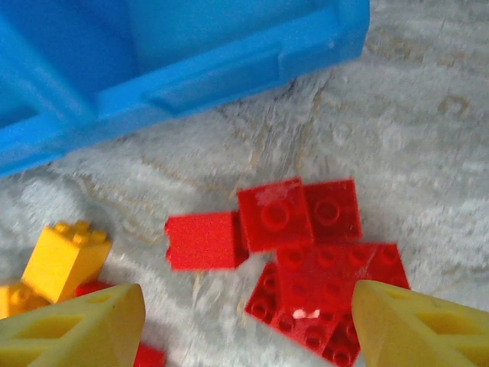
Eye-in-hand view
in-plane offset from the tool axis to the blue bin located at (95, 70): left: 3.3 inches, up: 2.3 inches
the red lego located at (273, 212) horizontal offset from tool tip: right: 0.5 inches
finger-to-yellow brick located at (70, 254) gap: 5.7 inches
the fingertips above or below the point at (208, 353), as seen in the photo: above
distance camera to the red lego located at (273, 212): 5.7 inches
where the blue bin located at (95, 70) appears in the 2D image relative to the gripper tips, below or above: above
